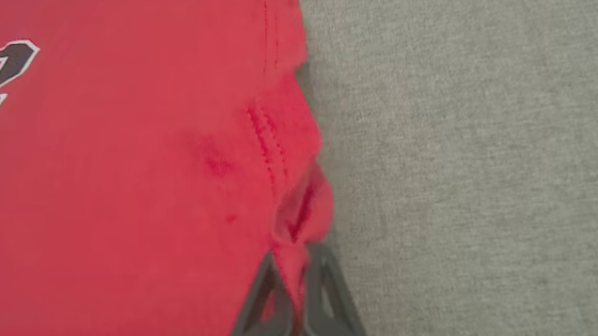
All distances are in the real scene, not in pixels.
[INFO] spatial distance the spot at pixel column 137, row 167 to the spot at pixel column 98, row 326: 2 inches
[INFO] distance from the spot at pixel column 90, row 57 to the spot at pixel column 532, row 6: 7 inches
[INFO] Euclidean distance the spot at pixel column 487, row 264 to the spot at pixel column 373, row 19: 5 inches
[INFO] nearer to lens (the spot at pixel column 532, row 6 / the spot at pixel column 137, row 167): the spot at pixel column 137, row 167
